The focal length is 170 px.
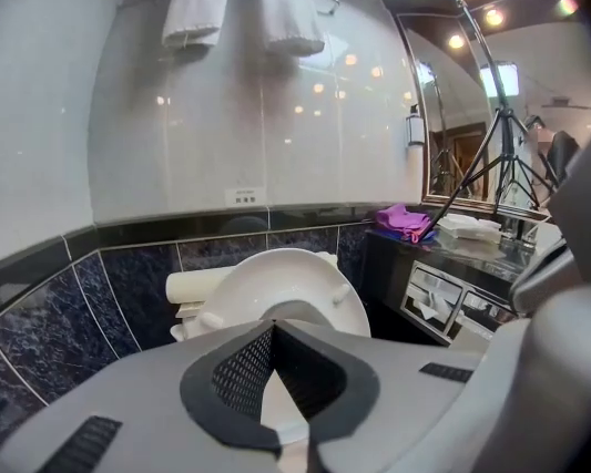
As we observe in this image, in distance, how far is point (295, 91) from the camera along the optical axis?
36.5 cm

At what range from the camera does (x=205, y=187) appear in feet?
1.135

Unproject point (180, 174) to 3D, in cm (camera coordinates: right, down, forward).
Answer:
(-25.8, -14.4, 31.4)

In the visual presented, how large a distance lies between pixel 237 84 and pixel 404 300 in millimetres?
744

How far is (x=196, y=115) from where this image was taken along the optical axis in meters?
0.293

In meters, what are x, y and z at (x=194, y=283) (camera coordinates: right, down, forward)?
(-0.223, 0.106, 0.326)

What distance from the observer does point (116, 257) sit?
0.939 ft

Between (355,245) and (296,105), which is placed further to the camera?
(355,245)

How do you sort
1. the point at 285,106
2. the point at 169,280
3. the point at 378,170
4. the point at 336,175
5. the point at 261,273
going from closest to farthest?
the point at 261,273, the point at 169,280, the point at 285,106, the point at 336,175, the point at 378,170

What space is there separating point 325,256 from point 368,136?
1.350ft

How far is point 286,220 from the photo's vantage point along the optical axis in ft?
1.462

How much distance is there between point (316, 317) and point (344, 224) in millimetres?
346

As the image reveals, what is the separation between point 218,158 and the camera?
34.1cm

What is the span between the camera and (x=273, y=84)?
33.9 centimetres

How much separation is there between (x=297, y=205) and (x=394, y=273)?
364mm

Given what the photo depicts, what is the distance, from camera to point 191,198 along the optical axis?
338mm

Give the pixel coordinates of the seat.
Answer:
(292, 286)

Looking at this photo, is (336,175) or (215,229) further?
(336,175)
